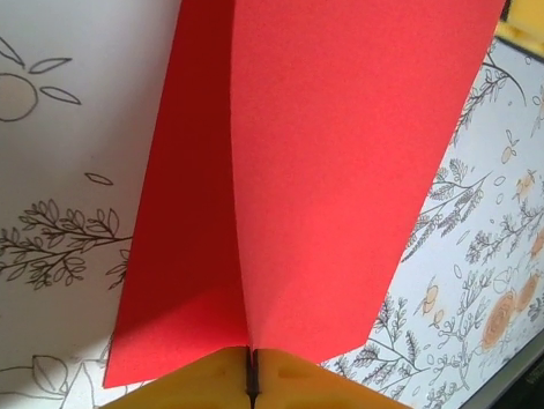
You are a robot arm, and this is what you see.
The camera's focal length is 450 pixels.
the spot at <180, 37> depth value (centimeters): 8.7
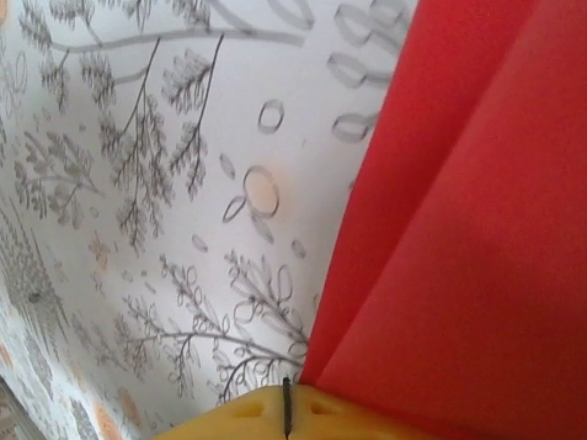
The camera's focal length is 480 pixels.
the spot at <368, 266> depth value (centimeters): 6.7
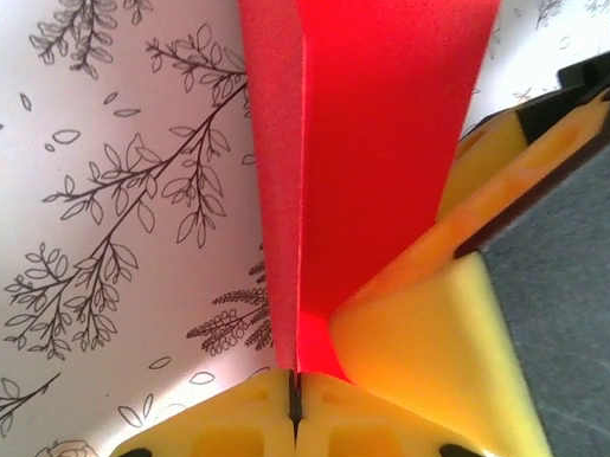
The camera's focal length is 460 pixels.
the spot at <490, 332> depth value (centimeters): 6.6
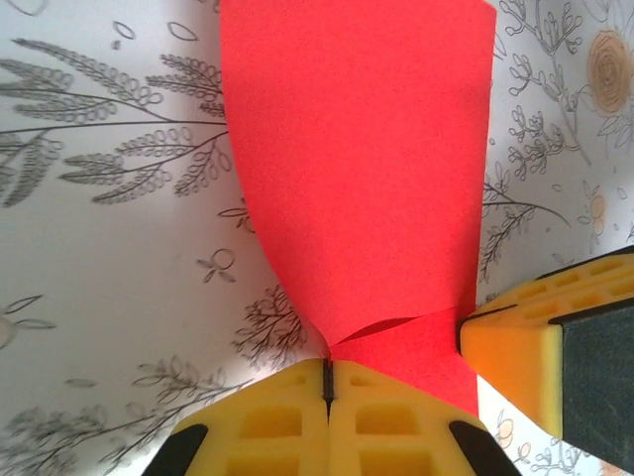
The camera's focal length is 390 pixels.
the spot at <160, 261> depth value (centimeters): 9.7
